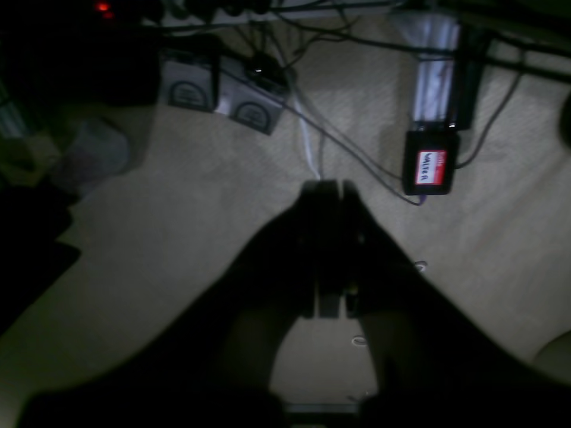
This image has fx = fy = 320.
camera-to-point <266, 160> distance: 0.696 m.
camera-to-name label at <430, 170> distance: 0.571 m.
Euclidean point <314, 81>–the name label at <430, 170>: 0.270 m.
point <314, 81> camera range: 0.593 m.
3D distance between point <266, 160> and point <317, 99>: 0.167 m.
point <568, 317> camera distance: 0.847 m.
camera-to-point <317, 99> distance: 0.611 m.
